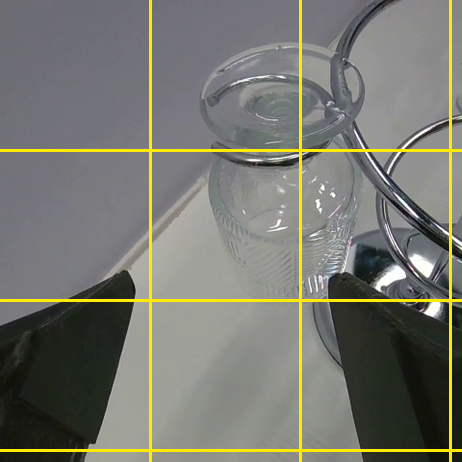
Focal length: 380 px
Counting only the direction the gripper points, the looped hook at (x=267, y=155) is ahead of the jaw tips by 1.2 centimeters.
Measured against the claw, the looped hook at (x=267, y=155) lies right.
